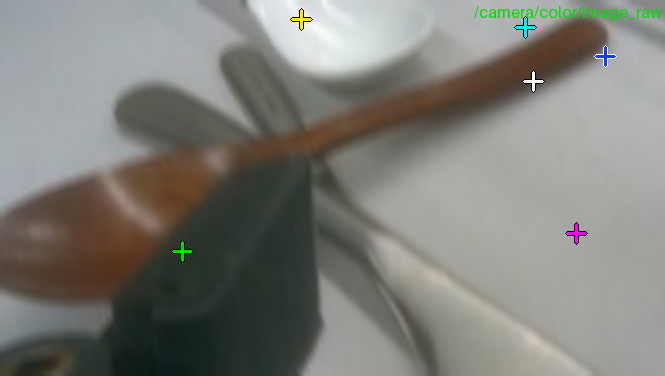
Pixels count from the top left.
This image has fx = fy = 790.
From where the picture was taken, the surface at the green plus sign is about 8.1 cm away.
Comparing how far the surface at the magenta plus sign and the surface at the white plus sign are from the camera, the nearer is the surface at the magenta plus sign.
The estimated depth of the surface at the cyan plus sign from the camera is 25.3 cm.
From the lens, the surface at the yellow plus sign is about 25.3 cm away.
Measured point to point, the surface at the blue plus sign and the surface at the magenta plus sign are 7.1 cm apart.
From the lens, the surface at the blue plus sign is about 23.9 cm away.
